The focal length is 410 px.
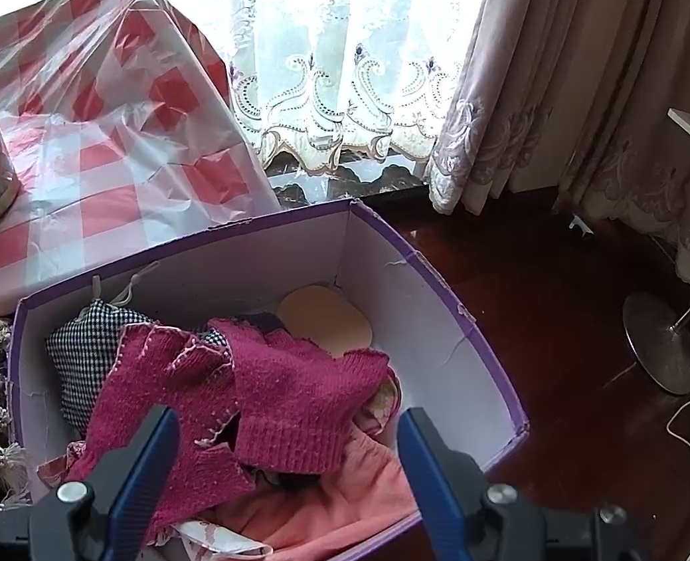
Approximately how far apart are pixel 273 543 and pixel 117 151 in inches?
15.91

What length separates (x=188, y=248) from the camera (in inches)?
12.00

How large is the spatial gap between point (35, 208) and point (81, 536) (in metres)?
0.382

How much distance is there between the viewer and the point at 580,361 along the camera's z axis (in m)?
1.041

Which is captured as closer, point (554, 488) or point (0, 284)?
point (0, 284)

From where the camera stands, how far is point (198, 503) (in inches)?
8.42

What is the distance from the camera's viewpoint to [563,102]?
3.566 ft

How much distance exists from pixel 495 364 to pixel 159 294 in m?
0.266

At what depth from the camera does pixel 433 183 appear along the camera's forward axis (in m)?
1.224

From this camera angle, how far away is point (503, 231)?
136.6 centimetres

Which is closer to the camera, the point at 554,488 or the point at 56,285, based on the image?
the point at 56,285

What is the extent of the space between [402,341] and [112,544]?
31.8 cm

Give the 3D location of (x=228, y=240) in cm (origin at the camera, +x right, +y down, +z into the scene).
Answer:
(-9.3, -3.3, 32.1)

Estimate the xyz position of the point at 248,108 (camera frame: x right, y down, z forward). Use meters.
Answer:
(-0.220, -0.416, 0.901)

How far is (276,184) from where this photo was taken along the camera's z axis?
3.965 feet

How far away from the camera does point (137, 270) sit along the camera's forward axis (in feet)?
0.937

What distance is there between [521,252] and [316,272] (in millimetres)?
1108

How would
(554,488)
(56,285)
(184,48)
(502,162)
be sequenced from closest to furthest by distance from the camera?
1. (56,285)
2. (184,48)
3. (554,488)
4. (502,162)

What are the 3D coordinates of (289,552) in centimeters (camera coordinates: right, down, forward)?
(-2.8, 16.0, 20.2)

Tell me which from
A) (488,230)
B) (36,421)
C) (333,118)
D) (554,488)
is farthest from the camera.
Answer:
(488,230)

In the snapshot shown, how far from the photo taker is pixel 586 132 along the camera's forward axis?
1235 mm

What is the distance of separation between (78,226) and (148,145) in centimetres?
11.3

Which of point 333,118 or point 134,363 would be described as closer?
point 134,363
